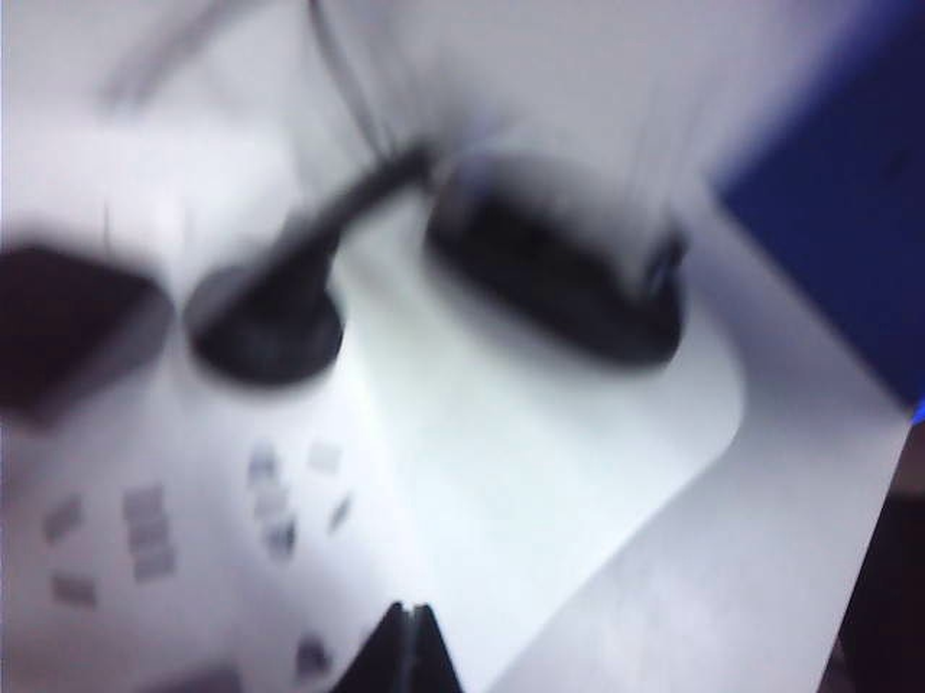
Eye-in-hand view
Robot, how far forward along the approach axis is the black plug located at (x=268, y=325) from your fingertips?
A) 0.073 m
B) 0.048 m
A)
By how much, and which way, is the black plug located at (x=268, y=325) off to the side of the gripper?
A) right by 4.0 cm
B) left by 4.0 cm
B)
